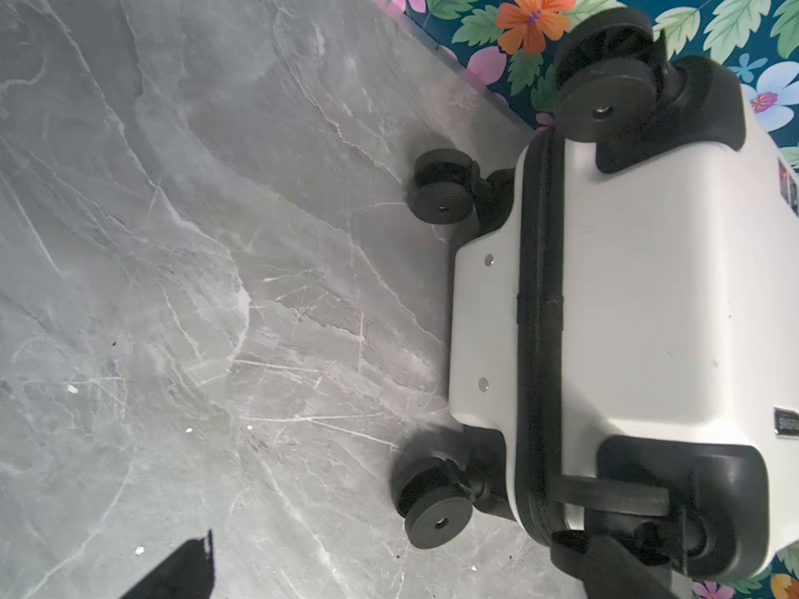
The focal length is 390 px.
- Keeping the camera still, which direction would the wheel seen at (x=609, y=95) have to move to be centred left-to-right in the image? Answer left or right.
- Left
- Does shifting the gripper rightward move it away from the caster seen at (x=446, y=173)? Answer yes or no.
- No
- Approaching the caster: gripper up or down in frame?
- Up
